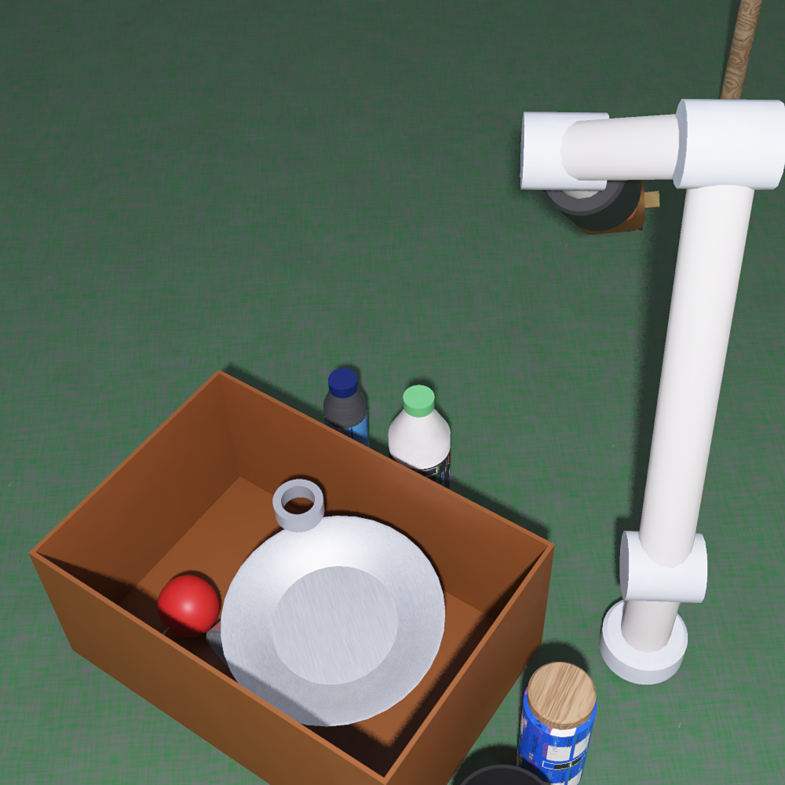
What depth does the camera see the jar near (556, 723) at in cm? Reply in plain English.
Seen from the camera, the jar near (556, 723) lies at a depth of 95.4 cm.

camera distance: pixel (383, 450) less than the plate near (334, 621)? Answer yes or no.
no

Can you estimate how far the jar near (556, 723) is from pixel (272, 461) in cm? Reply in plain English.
Straight-line distance, pixel (272, 461) to the jar near (556, 723): 42.9 cm.

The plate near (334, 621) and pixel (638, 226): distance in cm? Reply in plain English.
Straight-line distance, the plate near (334, 621) to pixel (638, 226): 46.4 cm.

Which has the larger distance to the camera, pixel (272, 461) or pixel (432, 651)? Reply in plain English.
Of pixel (272, 461) and pixel (432, 651), the more distant from the viewpoint is pixel (272, 461).

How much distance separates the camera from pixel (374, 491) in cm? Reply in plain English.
The distance from the camera to pixel (374, 491) is 115.5 cm.

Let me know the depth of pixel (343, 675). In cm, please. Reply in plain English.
The estimated depth of pixel (343, 675) from the camera is 105.7 cm.

